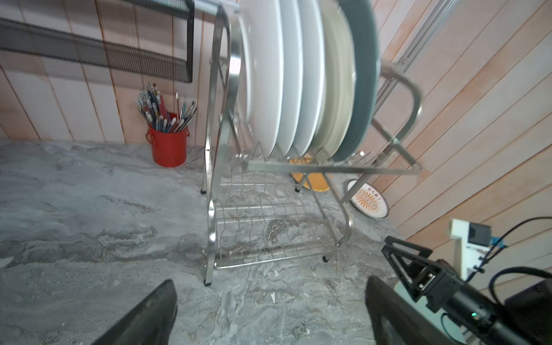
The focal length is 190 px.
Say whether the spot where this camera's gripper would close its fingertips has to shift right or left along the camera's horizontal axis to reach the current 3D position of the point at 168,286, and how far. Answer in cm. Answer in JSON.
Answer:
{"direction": "left", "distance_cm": 4.4}

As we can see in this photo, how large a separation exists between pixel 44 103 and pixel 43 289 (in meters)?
0.411

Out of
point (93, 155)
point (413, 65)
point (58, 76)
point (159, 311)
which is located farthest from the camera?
point (413, 65)

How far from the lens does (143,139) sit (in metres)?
0.610

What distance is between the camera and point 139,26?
0.441 meters

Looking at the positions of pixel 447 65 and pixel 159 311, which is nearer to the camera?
pixel 159 311

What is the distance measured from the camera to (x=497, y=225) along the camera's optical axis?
545 mm

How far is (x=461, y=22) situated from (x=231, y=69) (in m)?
0.829

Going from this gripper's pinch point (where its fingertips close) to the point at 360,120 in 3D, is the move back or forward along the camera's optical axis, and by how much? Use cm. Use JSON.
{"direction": "forward", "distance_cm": 12.9}

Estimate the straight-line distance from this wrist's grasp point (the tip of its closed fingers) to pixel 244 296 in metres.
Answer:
0.374

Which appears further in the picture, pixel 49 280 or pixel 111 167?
pixel 111 167

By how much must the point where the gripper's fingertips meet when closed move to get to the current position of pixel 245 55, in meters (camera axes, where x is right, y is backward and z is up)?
(-0.025, -0.104, 0.168)

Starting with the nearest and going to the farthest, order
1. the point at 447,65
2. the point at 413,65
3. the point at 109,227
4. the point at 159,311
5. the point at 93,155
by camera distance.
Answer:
the point at 159,311
the point at 109,227
the point at 93,155
the point at 447,65
the point at 413,65

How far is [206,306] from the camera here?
380mm

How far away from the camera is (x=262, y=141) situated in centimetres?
22.2

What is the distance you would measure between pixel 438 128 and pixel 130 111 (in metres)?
0.975

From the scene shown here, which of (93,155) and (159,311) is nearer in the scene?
(159,311)

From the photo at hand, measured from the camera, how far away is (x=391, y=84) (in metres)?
0.769

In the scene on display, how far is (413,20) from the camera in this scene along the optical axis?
2.113 feet

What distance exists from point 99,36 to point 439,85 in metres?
0.972

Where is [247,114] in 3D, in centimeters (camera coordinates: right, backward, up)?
(-2.6, -22.2, 6.8)

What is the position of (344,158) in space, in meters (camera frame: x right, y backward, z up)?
(0.100, -0.262, 0.025)

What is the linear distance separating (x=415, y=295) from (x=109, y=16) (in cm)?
76.3

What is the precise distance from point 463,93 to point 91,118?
1.092 metres

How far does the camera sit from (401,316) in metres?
0.070

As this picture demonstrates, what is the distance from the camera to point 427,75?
681 millimetres

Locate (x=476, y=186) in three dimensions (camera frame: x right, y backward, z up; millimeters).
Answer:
(619, -579, -22)
